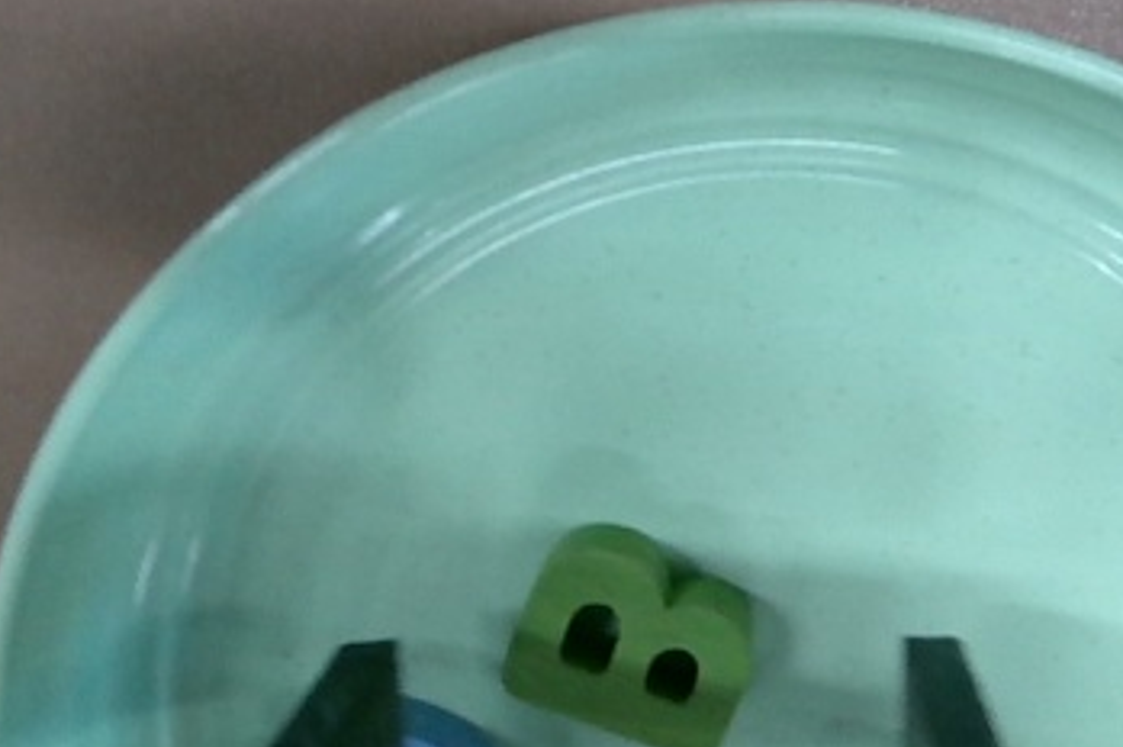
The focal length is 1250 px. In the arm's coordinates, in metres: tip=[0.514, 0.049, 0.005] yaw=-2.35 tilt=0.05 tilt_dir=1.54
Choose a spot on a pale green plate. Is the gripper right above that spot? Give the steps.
Pale green plate: at (928, 320)
Spot straight below the gripper: (649, 690)
Error right in the image ≈ 0.036 m
Error up in the image ≈ 0.049 m
Image right, in the arm's axes = (cos(yaw), sin(yaw)) = (cos(-2.35), sin(-2.35)) = (-0.703, -0.711)
Image up, in the arm's axes = (-sin(yaw), cos(yaw)) = (0.711, -0.703)
Move = error right · image right + error up · image up = 0.036 · (-0.703, -0.711) + 0.049 · (0.711, -0.703) = (0.010, -0.060) m
Target = tip + move = (0.514, 0.049) + (0.010, -0.060) = (0.524, -0.011) m
Length of the move = √(0.010² + (-0.060)²) = 0.061 m
Lined up (within 0.02 m)? 0.061 ≥ 0.02, so no
